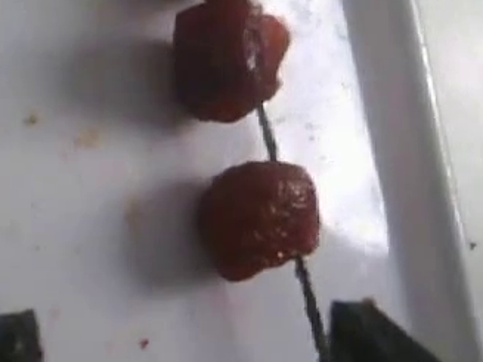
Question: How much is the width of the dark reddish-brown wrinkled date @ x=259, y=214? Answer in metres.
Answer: Roughly 0.026 m.

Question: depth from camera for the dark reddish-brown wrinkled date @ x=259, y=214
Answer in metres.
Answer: Roughly 0.145 m.

